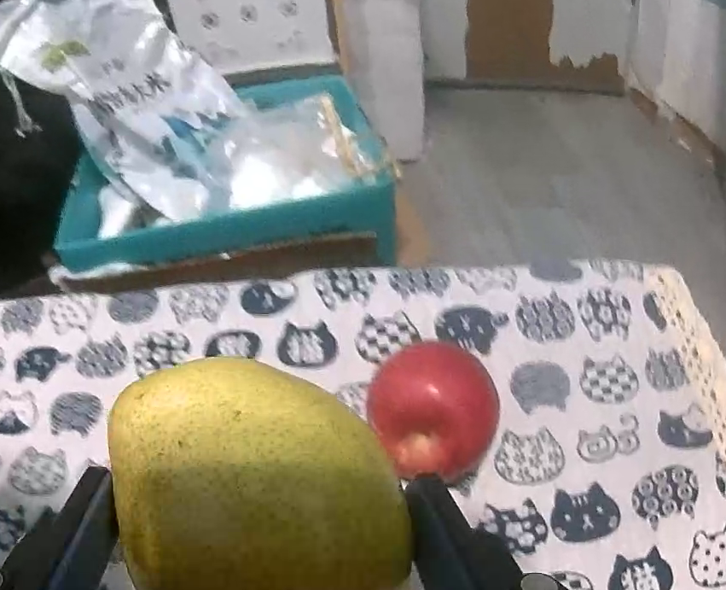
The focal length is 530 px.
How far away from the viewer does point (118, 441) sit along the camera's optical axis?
0.320 ft

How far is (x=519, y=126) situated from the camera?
1369 millimetres

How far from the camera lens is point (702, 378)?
0.958ft

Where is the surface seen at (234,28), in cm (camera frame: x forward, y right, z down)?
(64.3, -15.9, -36.9)

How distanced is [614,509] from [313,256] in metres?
0.376

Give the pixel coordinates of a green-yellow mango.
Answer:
(258, 521)

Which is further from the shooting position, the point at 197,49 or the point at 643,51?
the point at 643,51

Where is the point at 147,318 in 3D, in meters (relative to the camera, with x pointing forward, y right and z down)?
(0.354, -0.153, 0.015)

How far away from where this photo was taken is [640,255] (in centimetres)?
97.6

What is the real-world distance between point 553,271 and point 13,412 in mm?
398

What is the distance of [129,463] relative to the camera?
0.307 ft

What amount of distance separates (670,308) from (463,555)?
0.322m

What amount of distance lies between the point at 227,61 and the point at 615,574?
0.723 metres

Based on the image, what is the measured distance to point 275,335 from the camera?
345mm

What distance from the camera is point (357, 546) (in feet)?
0.300

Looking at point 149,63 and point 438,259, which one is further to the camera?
point 438,259

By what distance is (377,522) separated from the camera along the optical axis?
0.096 m

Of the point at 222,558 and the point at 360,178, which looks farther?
the point at 360,178
